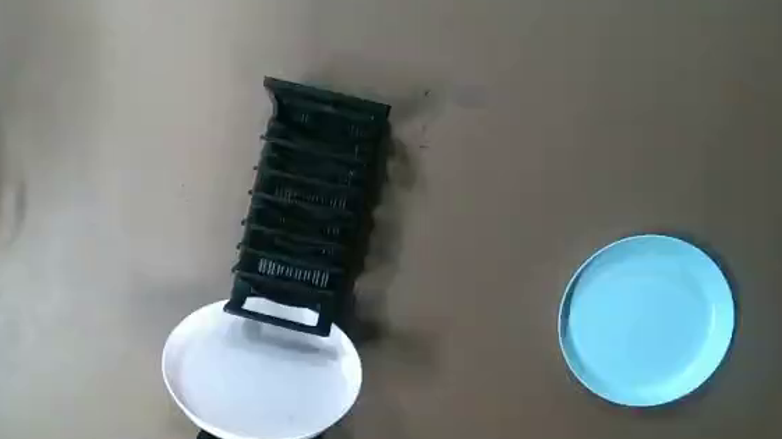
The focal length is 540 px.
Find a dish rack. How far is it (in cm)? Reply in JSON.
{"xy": [324, 153], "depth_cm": 54.2}
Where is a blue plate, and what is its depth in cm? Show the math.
Location: (646, 315)
Edges: (559, 321), (733, 321)
Apparent size = 733 - 559 = 174 px
Physical size ~ 18.1 cm
Distance = focal length * physical size / apparent size = 540 * 18.1 / 174 = 56.2 cm
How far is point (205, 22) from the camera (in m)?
0.563
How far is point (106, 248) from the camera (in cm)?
59.2
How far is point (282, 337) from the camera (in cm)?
55.9
